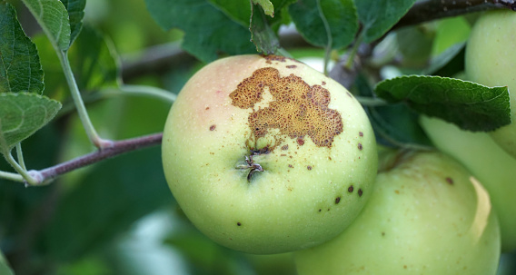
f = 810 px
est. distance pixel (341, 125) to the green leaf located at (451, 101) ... 52 mm
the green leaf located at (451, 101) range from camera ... 299 mm
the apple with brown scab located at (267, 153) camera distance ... 263 mm
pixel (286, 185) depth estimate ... 260 mm
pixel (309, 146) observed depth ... 265 mm
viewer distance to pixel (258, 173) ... 263 mm
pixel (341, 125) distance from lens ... 271 mm
